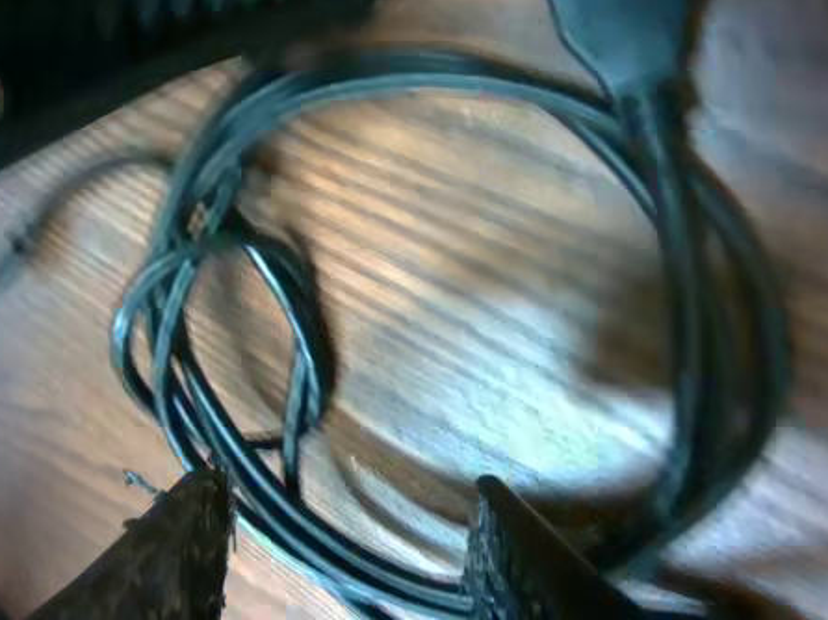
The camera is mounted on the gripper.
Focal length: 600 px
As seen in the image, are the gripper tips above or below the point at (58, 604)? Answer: above
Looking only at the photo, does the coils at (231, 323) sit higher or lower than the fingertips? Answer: higher
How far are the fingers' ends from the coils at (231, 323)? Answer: 7.3 cm
